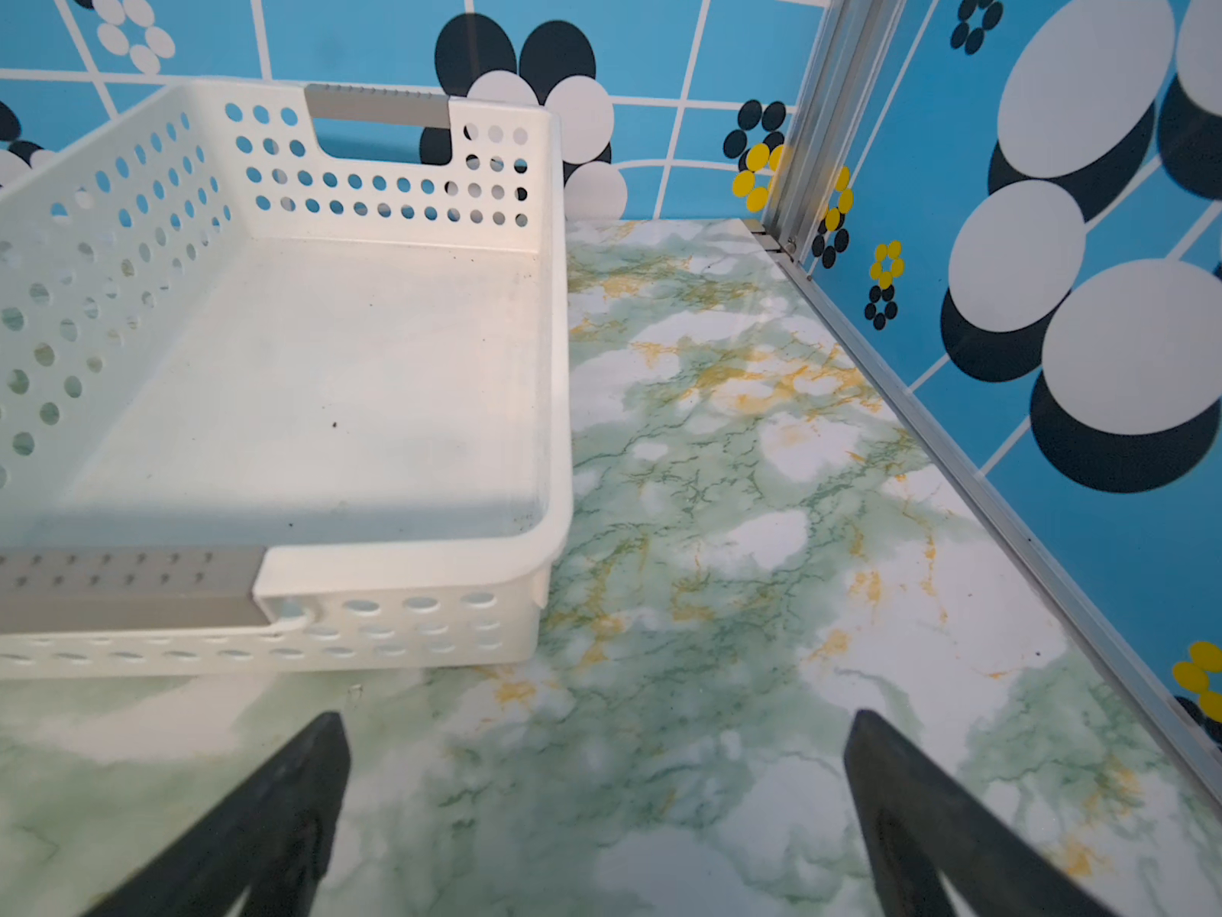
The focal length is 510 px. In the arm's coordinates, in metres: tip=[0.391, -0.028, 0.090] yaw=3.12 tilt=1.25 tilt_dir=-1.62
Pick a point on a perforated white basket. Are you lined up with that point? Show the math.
Perforated white basket: at (18, 342)
Spot straight below the gripper: (558, 831)
Error right in the image ≈ -0.202 m
Error up in the image ≈ 0.121 m
Image right, in the arm's axes = (cos(yaw), sin(yaw)) = (cos(3.12), sin(3.12)) = (-1.000, 0.022)
Image up, in the arm's axes = (-sin(yaw), cos(yaw)) = (-0.022, -1.000)
Move = error right × image right + error up × image up = -0.202 × (-1.000, 0.022) + 0.121 × (-0.022, -1.000) = (0.199, -0.125) m
Target = tip + move = (0.391, -0.028) + (0.199, -0.125) = (0.590, -0.153) m
Distance to move = √(0.199² + (-0.125)²) = 0.235 m
Lined up (within 0.02 m)? 0.235 ≥ 0.02, so no
